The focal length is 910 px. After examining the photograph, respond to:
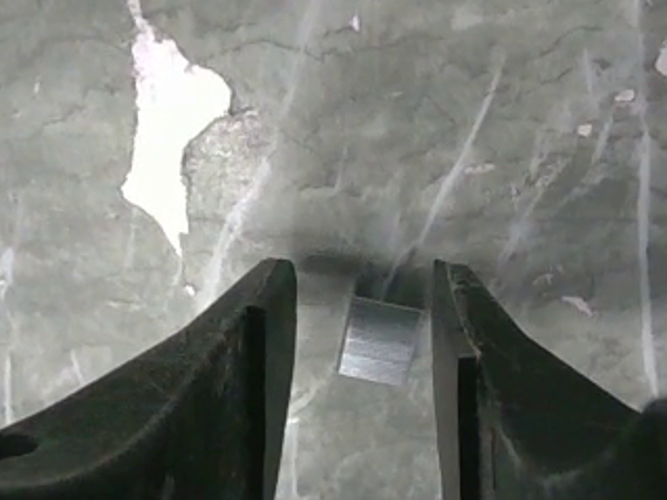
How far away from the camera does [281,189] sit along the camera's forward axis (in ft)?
0.501

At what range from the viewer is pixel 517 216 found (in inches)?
5.92

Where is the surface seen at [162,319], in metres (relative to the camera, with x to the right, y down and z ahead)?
(-0.031, 0.012, 0.169)

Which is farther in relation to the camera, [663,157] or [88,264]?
[88,264]

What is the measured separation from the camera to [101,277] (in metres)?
0.165

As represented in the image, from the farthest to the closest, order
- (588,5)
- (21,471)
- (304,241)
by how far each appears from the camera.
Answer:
(304,241)
(588,5)
(21,471)

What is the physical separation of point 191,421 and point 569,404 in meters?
0.039

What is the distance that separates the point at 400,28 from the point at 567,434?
0.252ft

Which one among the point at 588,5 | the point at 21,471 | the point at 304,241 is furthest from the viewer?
the point at 304,241

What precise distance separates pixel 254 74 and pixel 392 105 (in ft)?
0.073

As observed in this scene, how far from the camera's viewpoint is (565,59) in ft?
0.447

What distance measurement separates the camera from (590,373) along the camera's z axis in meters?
0.165

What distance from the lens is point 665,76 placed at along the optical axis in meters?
0.136

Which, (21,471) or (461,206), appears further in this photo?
(461,206)

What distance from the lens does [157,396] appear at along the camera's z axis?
95mm

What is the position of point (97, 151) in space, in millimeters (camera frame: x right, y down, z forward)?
(-39, -17, 153)

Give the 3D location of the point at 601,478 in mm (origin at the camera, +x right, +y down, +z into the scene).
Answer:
(13, 11, 45)

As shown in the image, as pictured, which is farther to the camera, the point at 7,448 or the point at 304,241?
the point at 304,241

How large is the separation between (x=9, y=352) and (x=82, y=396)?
0.283 ft

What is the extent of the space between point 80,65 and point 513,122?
7.0 cm

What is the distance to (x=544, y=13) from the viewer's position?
0.133 metres

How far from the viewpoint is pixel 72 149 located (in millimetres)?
153
